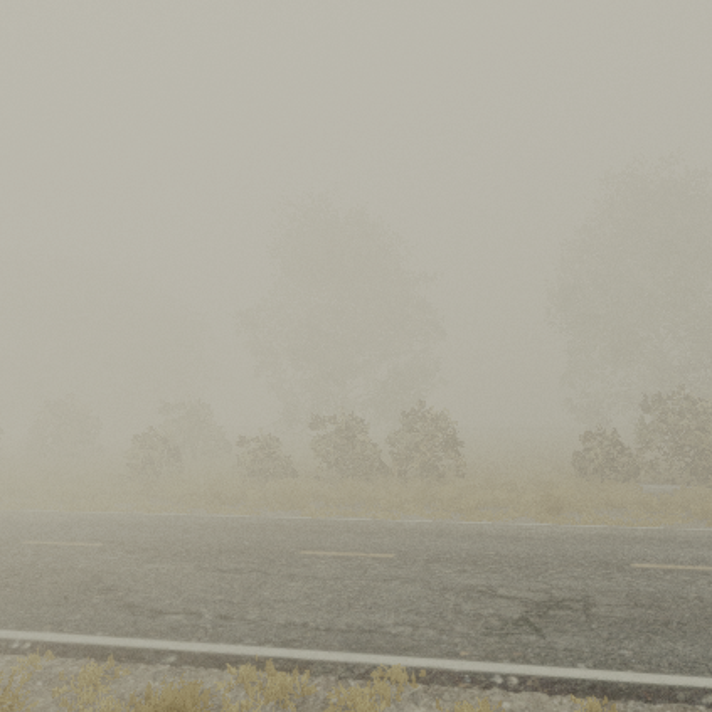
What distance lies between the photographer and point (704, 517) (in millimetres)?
13144

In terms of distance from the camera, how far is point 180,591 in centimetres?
839

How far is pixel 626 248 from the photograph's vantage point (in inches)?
1359

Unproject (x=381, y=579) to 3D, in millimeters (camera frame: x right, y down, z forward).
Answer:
(445, 3517, 8442)

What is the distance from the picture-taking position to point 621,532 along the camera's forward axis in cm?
1113

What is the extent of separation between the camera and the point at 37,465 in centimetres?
2610

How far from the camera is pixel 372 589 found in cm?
804

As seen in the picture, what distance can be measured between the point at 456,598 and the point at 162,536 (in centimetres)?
697

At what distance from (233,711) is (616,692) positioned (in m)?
3.80

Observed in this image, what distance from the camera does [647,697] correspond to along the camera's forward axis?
16.7 ft

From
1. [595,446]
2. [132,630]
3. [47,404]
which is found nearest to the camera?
[132,630]

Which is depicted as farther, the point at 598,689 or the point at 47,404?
the point at 47,404

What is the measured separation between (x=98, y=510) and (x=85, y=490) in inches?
143

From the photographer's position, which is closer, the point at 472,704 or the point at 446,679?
the point at 472,704

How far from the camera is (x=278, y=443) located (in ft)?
69.3

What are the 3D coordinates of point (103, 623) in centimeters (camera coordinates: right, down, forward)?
(-323, 350, 743)

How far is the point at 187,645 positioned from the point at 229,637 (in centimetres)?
48

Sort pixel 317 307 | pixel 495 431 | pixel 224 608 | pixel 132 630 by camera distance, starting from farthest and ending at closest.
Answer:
1. pixel 495 431
2. pixel 317 307
3. pixel 224 608
4. pixel 132 630

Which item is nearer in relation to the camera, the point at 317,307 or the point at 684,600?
the point at 684,600
